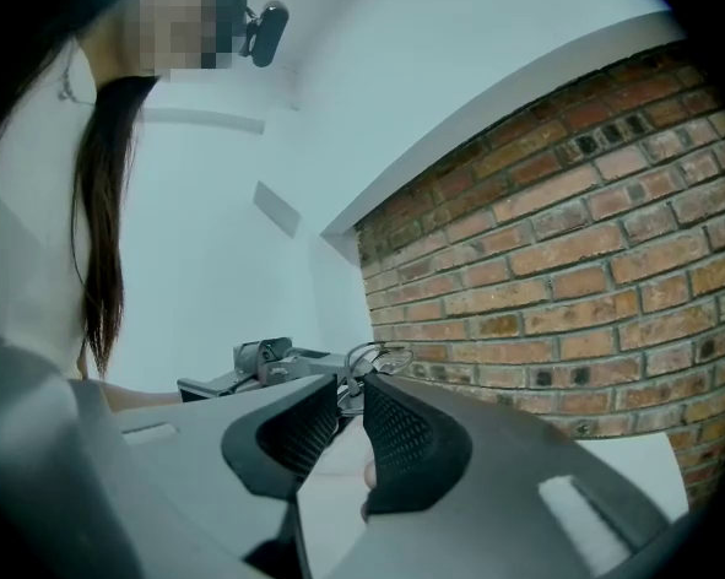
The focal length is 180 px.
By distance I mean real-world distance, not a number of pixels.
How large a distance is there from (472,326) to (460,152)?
44.0 centimetres

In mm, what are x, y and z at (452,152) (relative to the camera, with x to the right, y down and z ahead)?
(240, -360, 395)

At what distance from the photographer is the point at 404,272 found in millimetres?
563

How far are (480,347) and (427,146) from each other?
471 mm

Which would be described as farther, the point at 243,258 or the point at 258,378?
the point at 243,258

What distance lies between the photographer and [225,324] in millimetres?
517

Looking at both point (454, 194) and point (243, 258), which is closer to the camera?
point (454, 194)

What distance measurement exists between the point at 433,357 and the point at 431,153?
52.5cm

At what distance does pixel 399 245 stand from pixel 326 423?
544 millimetres

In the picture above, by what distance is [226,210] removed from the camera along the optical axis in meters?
0.57

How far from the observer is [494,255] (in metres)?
0.35

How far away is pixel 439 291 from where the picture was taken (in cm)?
47.1

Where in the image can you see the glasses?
[374, 360]

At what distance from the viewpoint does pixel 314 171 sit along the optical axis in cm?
60.1

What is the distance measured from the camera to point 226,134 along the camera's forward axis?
1.967 feet

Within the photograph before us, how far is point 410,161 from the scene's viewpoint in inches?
14.76

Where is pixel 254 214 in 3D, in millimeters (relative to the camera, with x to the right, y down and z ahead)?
(-417, -292, 621)

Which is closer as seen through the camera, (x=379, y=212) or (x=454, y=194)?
(x=454, y=194)
